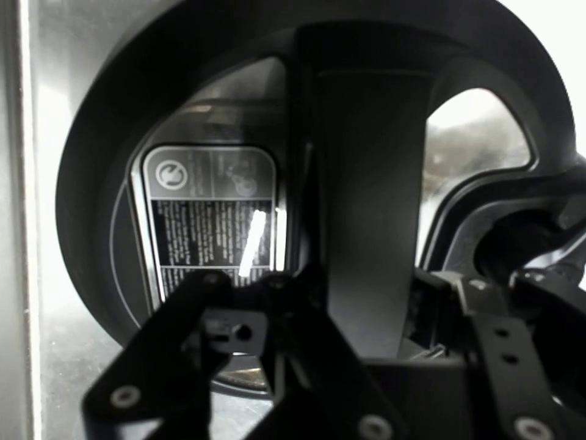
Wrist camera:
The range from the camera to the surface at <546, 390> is 8 centimetres.
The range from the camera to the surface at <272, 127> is 15 centimetres.
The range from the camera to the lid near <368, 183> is 13 centimetres.
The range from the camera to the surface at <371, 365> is 9 centimetres.
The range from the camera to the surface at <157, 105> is 14 centimetres.
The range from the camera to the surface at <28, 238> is 28 centimetres.
